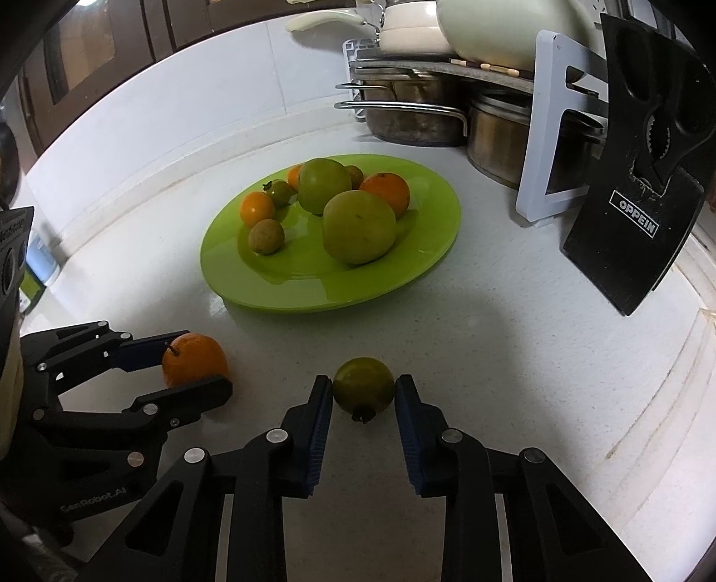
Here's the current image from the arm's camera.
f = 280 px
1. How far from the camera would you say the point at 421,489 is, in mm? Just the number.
62
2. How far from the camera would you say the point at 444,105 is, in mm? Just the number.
290
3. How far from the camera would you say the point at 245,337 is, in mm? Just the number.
170
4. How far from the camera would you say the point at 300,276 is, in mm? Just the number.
190
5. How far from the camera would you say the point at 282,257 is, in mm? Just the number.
211
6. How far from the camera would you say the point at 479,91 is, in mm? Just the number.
238
